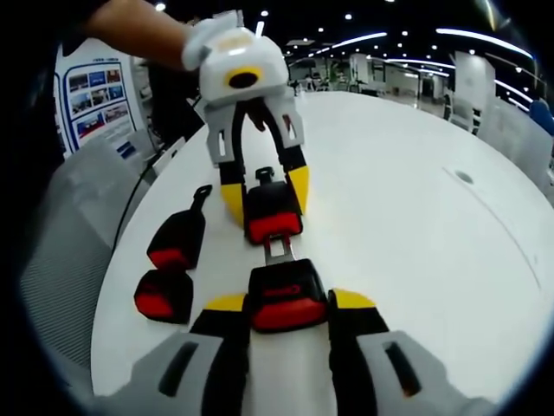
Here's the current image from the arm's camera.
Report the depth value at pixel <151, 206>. 26.1 centimeters
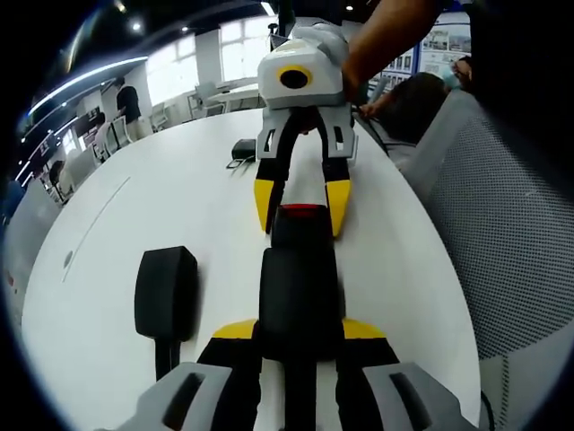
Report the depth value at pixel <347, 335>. 8.4 centimeters
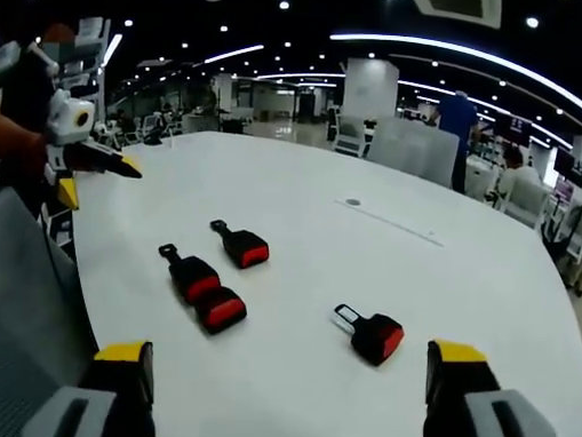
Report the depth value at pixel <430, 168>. 98.7 centimeters
